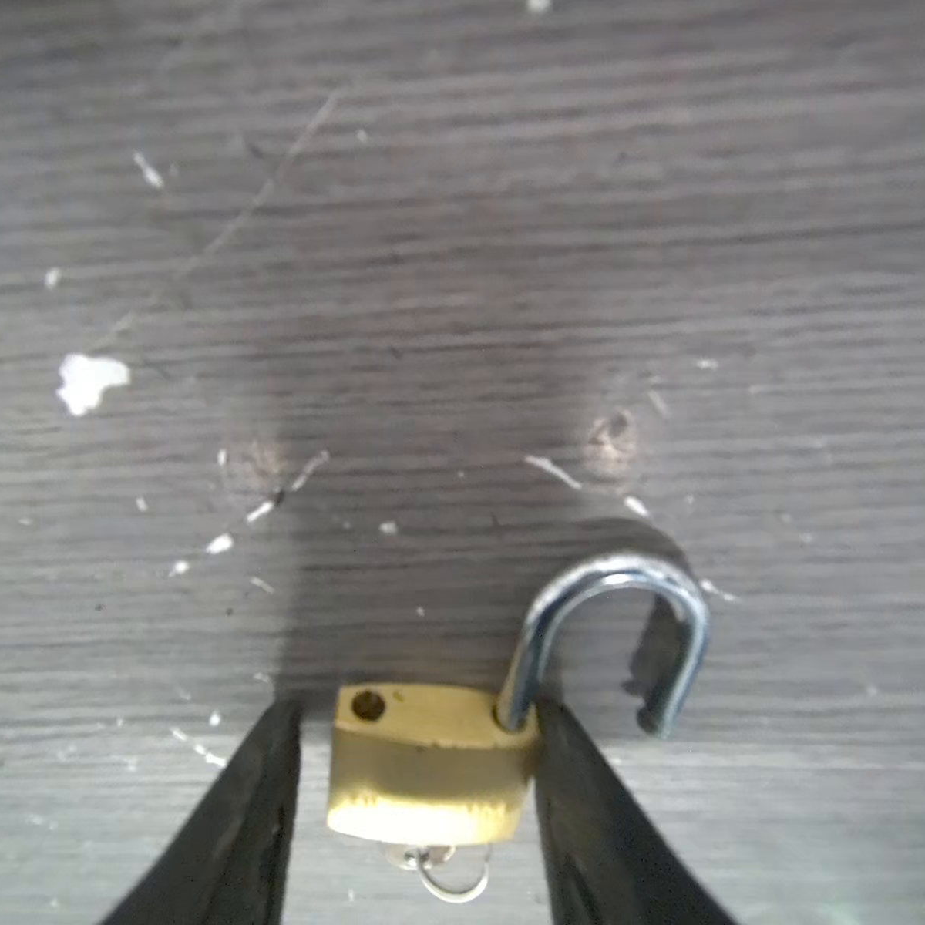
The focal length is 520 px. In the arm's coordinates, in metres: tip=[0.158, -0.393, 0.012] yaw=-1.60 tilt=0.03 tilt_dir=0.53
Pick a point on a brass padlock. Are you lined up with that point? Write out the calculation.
Brass padlock: pixel (428, 769)
Going straight down, the gripper lands at: (405, 740)
Offset right in the picture ≈ 0.004 m
Offset up in the picture ≈ 0.003 m
Picture right, in the arm's axes = (cos(yaw), sin(yaw)) = (cos(-1.60), sin(-1.60)) = (-0.029, -1.000)
Picture up, in the arm's axes = (-sin(yaw), cos(yaw)) = (1.000, -0.029)
Move = offset right × picture right + offset up × picture up = 0.004 × (-0.029, -1.000) + 0.003 × (1.000, -0.029) = (0.003, -0.004) m
Target = tip + move = (0.158, -0.393) + (0.003, -0.004) = (0.161, -0.397) m
Distance to move = √(0.003² + (-0.004)²) = 0.005 m
Lined up (within 0.02 m)? 0.005 < 0.02, so yes
